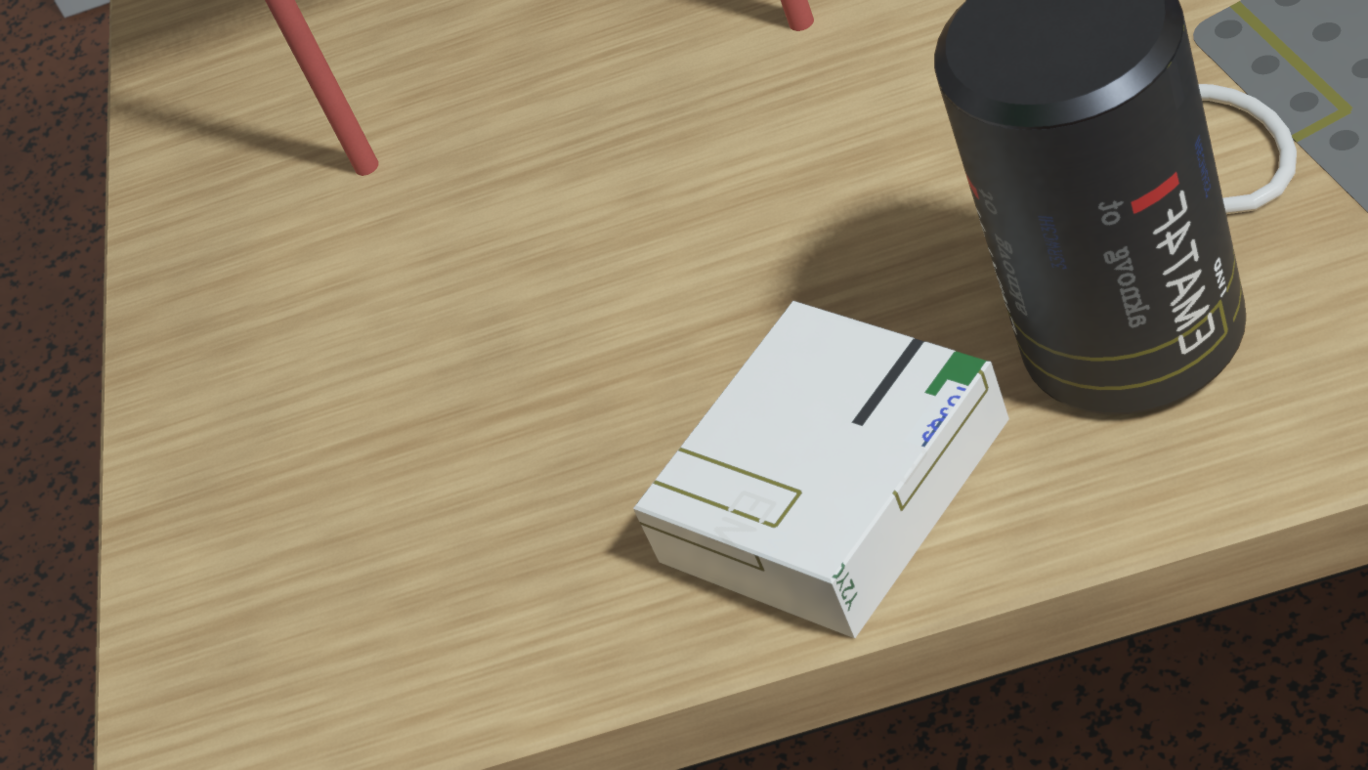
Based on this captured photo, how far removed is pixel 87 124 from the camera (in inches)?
103.74

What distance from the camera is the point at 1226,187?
0.825 m

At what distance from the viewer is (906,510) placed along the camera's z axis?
755 mm

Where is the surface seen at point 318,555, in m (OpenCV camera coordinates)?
(-0.112, 0.052, 0.835)

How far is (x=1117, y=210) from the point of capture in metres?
0.714

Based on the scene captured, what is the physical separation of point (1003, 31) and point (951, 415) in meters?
0.112

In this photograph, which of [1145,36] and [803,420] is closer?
[1145,36]

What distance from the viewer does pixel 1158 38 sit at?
2.284 feet

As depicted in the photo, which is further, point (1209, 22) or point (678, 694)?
point (1209, 22)

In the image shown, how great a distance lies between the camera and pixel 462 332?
88.3 cm

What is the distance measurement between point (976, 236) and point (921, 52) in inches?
3.65

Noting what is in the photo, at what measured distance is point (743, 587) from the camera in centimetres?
77.0

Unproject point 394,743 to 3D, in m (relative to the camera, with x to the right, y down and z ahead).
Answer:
(-0.083, 0.102, 0.777)

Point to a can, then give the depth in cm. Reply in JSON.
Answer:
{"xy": [1095, 194], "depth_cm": 70.9}

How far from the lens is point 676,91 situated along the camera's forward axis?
93.2 cm

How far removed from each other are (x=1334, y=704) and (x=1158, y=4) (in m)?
1.172

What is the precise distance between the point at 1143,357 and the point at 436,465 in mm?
226

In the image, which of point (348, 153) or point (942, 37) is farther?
point (348, 153)
